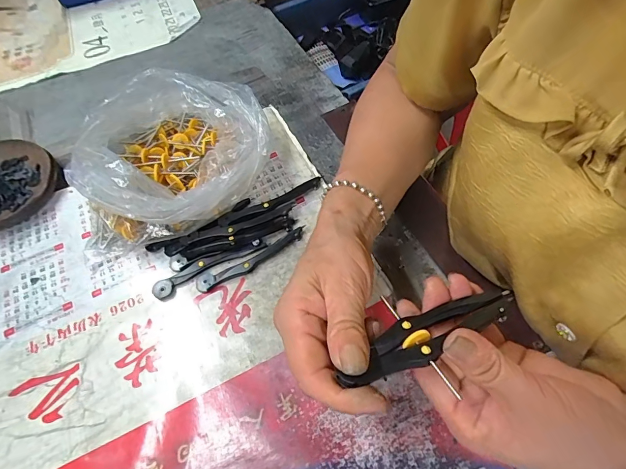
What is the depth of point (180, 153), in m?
0.350
